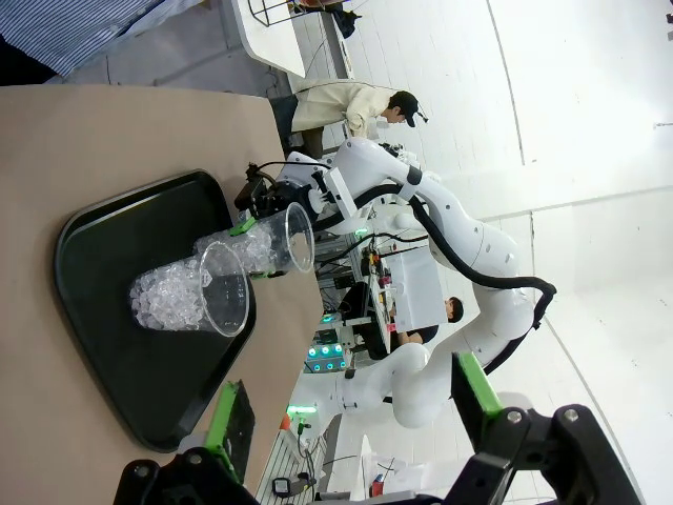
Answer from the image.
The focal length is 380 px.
how far apart the spot at (332, 277) and the spot at (490, 136)
Report lengths in m. A rough figure will do. Answer: 2.3
So how far away from us is the spot at (276, 248) in this picture, in m? A rough figure will do. Answer: 0.5
Could you figure out which of the spot at (597, 251) and the spot at (368, 237) is farther away? Answer: spot at (597, 251)
What's the distance from my viewpoint to the spot at (332, 277), in m? A rough figure will do. Answer: 2.7
When you look at this picture and think about how far things are from the camera, which would you say is nearer, the spot at (93, 342) or the spot at (304, 445)? Answer: spot at (93, 342)
distance from the spot at (276, 248) to the spot at (304, 445), in m? A rough figure will do. Answer: 0.7
